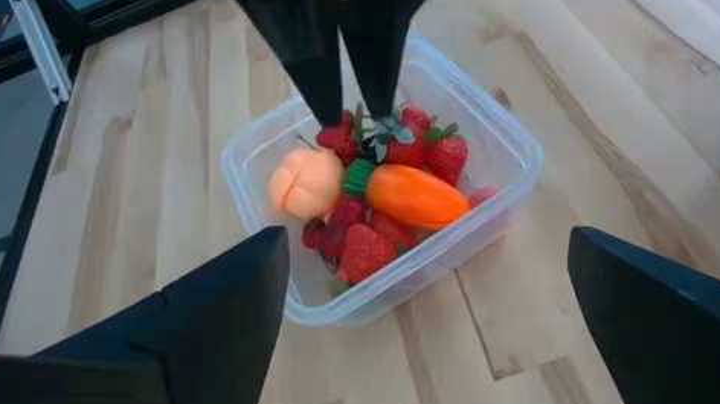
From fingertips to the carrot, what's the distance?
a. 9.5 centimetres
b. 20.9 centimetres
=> b
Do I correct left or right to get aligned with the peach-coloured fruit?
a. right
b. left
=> b
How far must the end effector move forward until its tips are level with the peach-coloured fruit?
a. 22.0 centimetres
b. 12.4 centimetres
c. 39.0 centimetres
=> a
